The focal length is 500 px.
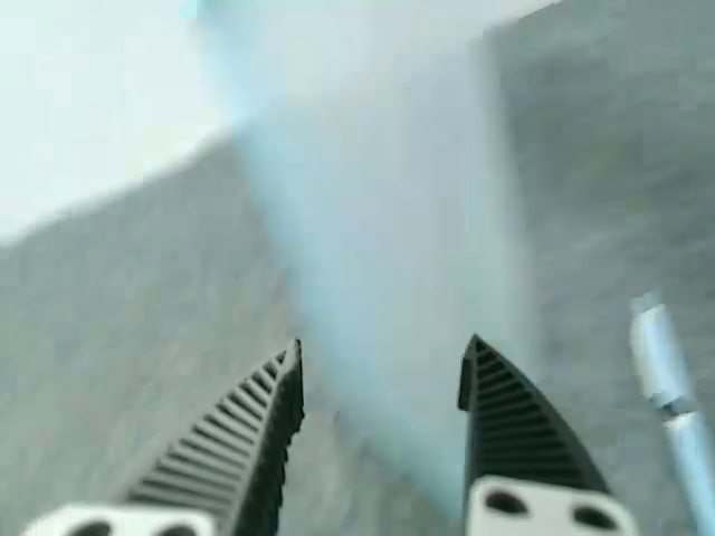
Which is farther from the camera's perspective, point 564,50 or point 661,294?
point 564,50

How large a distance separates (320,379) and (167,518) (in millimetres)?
215

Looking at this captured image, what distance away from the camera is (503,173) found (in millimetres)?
352

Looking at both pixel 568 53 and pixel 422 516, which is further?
pixel 568 53

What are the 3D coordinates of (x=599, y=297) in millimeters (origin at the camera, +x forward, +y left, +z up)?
(285, -137, -17)

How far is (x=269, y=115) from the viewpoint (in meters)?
0.43

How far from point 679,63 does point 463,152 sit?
18.1 centimetres

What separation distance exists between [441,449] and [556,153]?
0.22 m

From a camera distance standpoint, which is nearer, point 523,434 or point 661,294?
point 523,434

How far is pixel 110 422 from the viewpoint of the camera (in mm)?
295

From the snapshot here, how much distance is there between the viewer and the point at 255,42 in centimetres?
38.2

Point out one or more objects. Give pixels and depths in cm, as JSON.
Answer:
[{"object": "pen", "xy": [671, 391], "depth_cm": 24.9}, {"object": "pouch", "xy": [391, 269], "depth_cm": 32.2}]

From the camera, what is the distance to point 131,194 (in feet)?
1.35

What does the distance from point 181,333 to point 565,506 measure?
0.29m

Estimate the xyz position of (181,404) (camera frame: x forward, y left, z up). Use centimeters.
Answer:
(29.3, 10.1, -7.9)

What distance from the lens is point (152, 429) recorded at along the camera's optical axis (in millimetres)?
287

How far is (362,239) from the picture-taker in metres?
0.34

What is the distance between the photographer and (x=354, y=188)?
1.211 feet
